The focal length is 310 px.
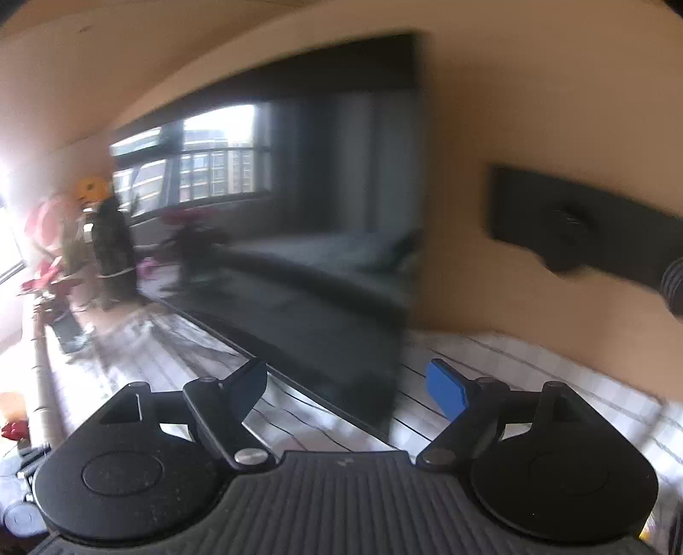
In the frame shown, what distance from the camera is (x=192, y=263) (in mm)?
492

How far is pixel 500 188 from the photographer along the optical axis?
0.907 ft

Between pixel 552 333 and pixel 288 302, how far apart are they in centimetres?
31.7

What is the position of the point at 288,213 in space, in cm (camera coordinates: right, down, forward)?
(-5.9, -7.6, 31.2)

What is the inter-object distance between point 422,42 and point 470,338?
344 mm

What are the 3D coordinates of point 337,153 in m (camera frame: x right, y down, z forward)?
(-0.008, -0.114, 0.250)

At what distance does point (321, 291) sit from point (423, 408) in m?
0.232

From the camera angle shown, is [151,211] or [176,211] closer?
[176,211]

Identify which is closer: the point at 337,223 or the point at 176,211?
the point at 337,223

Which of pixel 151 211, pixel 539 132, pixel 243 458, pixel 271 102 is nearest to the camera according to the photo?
pixel 243 458

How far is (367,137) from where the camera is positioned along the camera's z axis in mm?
228

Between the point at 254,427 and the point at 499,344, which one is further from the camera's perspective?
the point at 254,427

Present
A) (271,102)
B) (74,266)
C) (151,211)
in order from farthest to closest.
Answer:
(74,266)
(151,211)
(271,102)

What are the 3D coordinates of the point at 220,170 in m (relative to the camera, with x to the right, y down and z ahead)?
(-0.156, -0.146, 0.353)

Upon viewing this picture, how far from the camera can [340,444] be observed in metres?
0.427

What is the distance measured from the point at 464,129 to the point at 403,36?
13.1cm

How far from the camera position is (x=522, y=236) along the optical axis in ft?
0.920

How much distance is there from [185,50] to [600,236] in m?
0.653

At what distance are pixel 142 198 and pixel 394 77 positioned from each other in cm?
57.8

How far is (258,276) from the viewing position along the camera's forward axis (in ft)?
1.261

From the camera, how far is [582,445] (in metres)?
0.049

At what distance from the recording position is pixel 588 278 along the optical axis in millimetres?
263

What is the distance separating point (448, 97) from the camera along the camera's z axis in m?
0.268
